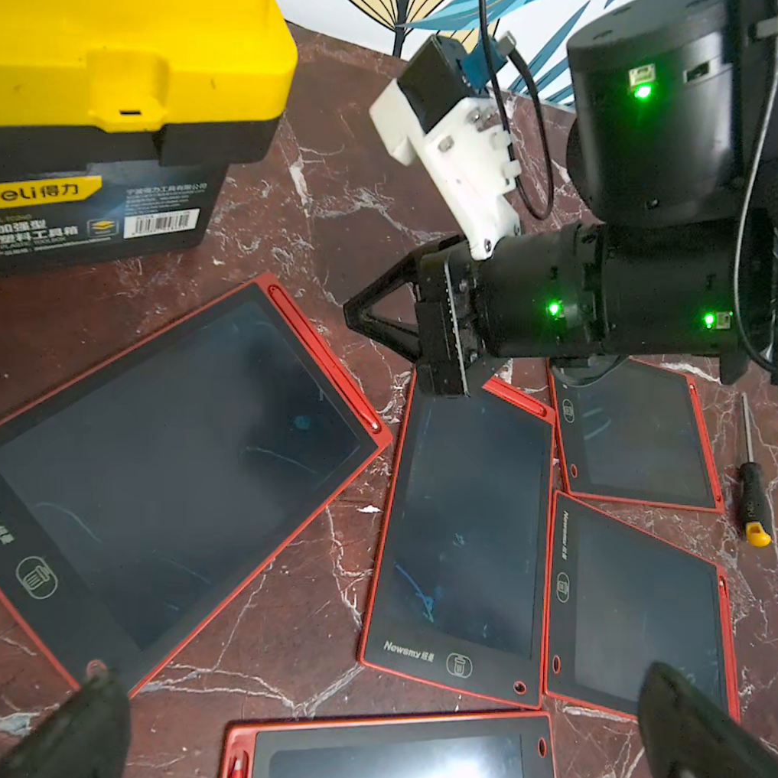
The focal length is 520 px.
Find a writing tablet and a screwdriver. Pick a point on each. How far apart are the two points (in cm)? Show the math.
Writing tablet: pixel (137, 490), depth ≈ 28.1 cm
Screwdriver: pixel (754, 487), depth ≈ 55.1 cm
Difference across the image ≈ 53.4 cm
Depth difference = 55.1 - 28.1 = 27.0 cm
Straight-line distance = sqrt(difference across the image^2 + depth difference^2) = sqrt(53.4^2 + 27.0^2) = 59.8 cm
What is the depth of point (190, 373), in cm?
31.5
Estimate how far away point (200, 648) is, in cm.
27.5
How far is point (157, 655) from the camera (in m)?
0.261
